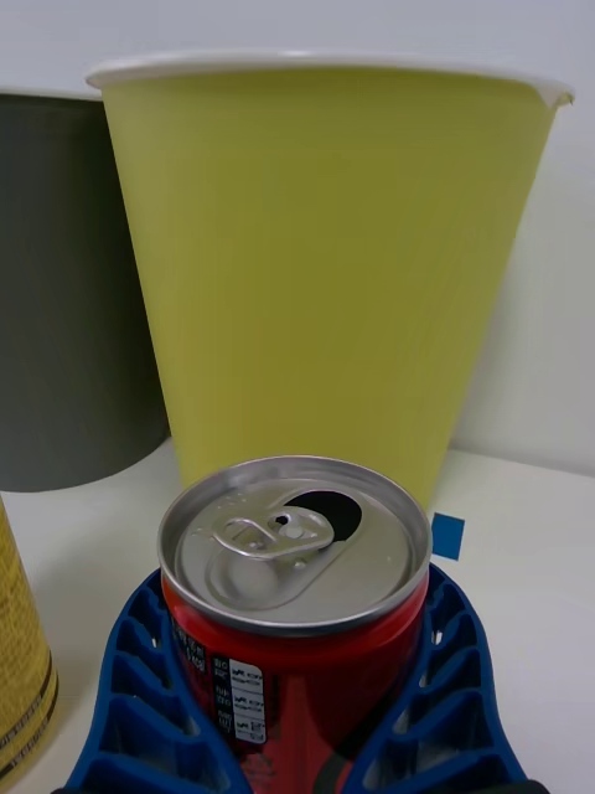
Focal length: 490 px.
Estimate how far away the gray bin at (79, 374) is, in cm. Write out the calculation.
True size ≈ 22.4 cm
Edges: (83, 101), (83, 481)
Apparent size = 481 - 101 = 380 px
Depth = focal length · true size / apparent size = 490 · 22.4 / 380 = 28.9 cm
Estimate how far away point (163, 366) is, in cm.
24.4
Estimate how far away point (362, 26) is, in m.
0.29
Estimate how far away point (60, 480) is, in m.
0.32
